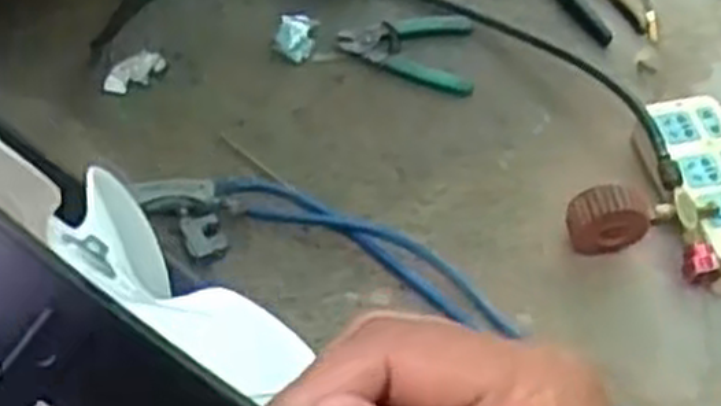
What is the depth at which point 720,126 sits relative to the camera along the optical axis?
0.962m

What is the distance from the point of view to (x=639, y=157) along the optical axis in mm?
968

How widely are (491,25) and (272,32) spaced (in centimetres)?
21.1

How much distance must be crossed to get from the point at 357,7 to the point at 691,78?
12.57 inches

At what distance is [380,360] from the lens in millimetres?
255

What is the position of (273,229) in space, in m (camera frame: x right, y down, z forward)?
(-0.070, 0.021, 0.871)

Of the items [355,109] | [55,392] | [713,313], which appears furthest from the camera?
[355,109]

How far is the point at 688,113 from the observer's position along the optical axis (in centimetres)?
98.0

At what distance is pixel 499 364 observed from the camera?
10.22 inches

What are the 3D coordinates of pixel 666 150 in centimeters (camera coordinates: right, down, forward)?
(25.5, -4.4, 93.1)

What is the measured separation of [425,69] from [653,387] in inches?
13.72

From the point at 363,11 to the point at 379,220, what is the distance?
0.232m

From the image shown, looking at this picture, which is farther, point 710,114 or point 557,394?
point 710,114

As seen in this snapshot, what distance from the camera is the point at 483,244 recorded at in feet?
2.941

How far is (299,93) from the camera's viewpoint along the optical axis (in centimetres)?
98.1

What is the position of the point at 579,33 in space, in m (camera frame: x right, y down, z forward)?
(0.205, -0.159, 1.048)

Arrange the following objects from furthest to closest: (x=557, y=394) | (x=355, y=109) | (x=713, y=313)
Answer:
(x=355, y=109) > (x=713, y=313) > (x=557, y=394)

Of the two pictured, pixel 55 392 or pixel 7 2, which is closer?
pixel 55 392

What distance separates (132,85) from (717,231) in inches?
19.86

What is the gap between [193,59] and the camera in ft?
3.207

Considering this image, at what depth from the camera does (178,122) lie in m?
0.947

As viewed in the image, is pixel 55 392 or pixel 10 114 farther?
pixel 10 114

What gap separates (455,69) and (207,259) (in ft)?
1.011
